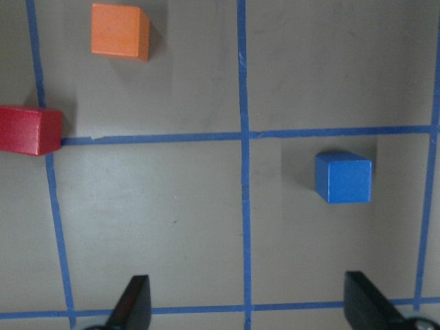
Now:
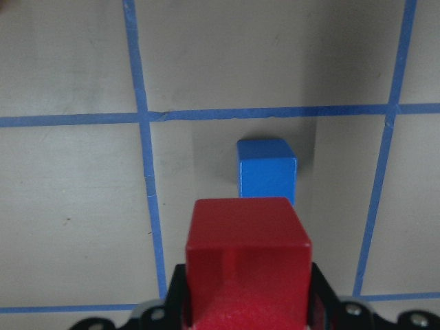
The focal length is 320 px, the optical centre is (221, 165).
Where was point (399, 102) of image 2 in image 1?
[439, 124]
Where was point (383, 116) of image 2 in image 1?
[428, 134]
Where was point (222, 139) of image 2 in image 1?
[304, 153]
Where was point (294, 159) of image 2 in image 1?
[369, 161]
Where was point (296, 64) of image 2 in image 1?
[361, 95]
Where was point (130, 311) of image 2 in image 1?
[217, 314]
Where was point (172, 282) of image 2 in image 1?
on the gripper
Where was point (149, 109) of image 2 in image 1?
[250, 129]
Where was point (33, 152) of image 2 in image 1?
[156, 164]
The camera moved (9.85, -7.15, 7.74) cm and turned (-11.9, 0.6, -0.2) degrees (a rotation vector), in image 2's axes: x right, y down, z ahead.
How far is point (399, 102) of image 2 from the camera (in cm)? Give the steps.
In image 1: (439, 124)
Lens distortion: small
Without the rotation = (439, 124) rotated by (11.9, -0.6, 0.2) degrees = (445, 55)
Shift in y = 55 - 102 = -47 px
Pixels from centre = 55 - 165 = -110 px
Depth = (focal length * move down - pixels from centre * move ahead) / shift = (320 * (-7.15) - (-110) * 7.74) / (-47) = (-2288 - (-851.4)) / (-47) = -1436.6 / (-47) = 30.6 cm
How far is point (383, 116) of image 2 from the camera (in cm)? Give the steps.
In image 1: (428, 134)
Lens distortion: small
Without the rotation = (428, 134) rotated by (11.9, -0.6, 0.2) degrees = (432, 66)
Shift in y = 66 - 116 = -50 px
Pixels from centre = 66 - 165 = -99 px
Depth = (focal length * move down - pixels from centre * move ahead) / shift = (320 * (-7.15) - (-99) * 7.74) / (-50) = (-2288 - (-766.26)) / (-50) = -1521.74 / (-50) = 30.4 cm
